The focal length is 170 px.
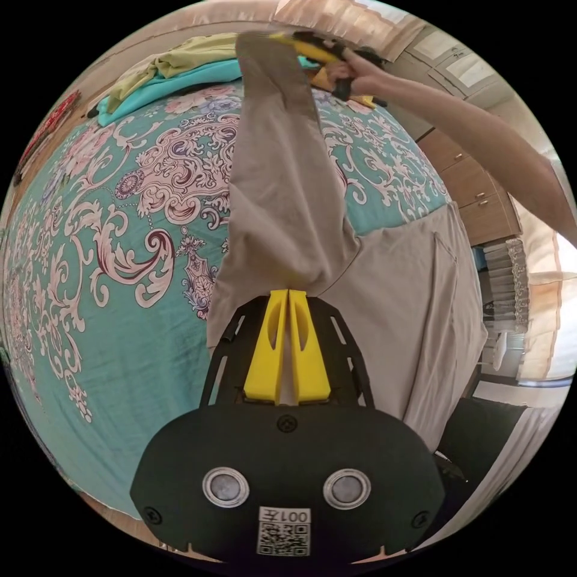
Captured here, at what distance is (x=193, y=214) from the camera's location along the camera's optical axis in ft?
0.509

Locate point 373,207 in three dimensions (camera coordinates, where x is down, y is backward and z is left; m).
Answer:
(-0.131, -0.225, -0.127)

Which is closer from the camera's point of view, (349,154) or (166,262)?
(166,262)

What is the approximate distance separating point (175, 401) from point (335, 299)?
0.218 metres

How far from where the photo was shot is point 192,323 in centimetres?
15.0

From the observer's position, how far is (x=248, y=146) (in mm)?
168

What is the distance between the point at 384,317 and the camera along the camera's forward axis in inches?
8.16

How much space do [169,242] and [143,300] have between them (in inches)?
2.62

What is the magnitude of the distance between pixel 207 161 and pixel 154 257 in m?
0.135

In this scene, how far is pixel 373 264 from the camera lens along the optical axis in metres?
0.211

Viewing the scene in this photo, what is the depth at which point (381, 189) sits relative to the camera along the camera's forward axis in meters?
0.237

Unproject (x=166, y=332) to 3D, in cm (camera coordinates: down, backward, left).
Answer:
(4.0, -14.1, 12.7)

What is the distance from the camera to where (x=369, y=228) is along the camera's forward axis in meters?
0.217

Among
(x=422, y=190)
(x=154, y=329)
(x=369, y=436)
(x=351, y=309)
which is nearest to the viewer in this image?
(x=369, y=436)

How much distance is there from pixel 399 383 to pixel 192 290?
308 millimetres

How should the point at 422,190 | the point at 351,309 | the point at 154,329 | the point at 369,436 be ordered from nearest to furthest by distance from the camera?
the point at 369,436 < the point at 154,329 < the point at 351,309 < the point at 422,190

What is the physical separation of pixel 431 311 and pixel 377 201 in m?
0.209

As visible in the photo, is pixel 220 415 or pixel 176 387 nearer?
pixel 220 415

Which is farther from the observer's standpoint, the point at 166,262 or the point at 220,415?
the point at 166,262

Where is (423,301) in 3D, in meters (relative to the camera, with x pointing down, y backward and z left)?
(0.015, -0.234, -0.223)

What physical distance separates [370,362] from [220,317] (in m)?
0.189

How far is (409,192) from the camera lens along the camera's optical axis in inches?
10.48

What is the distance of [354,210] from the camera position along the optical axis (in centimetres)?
21.2
